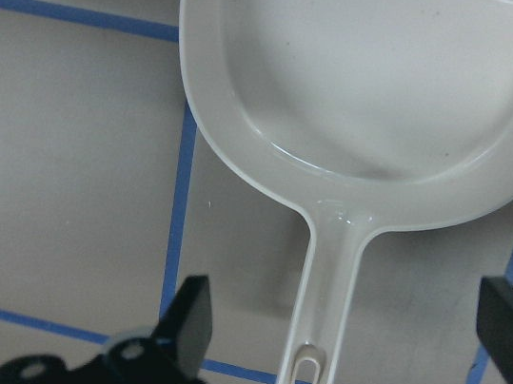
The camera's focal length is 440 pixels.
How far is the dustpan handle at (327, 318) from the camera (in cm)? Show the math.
Physical size ≈ 3.1 cm
Edge pixels: (293, 311), (346, 322)
Size in the image = sqrt((346 - 293)^2 + (322 - 311)^2) = 54 px
Depth = focal length * physical size / size in the image = 440 * 3.1 / 54 = 25.3 cm
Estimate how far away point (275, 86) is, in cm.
28.1
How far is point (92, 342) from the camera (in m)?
0.33
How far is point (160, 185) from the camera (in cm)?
30.8
